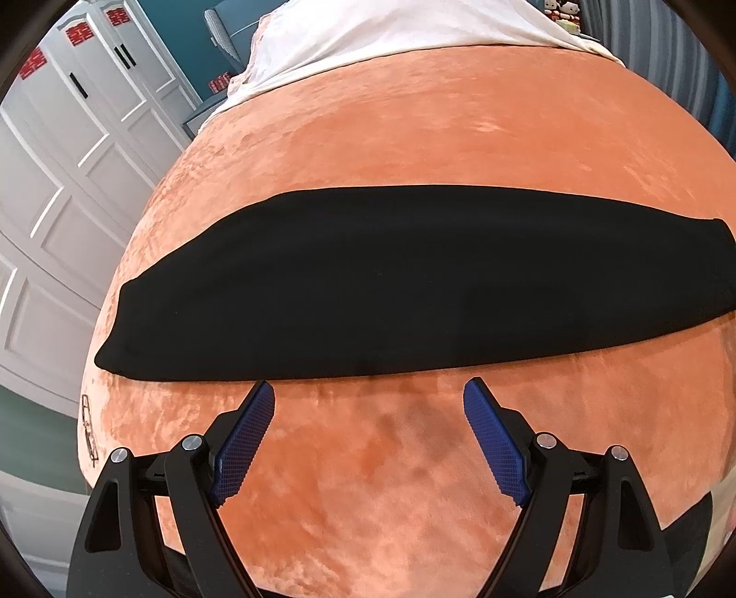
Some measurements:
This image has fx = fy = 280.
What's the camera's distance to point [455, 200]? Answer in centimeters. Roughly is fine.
Looks like 25 centimeters.

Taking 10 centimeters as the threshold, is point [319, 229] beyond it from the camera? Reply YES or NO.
YES

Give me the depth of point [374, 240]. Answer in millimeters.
248 millimeters from the camera.

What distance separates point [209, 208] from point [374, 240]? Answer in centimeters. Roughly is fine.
Roughly 35 centimeters.

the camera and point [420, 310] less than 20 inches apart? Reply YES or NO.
YES

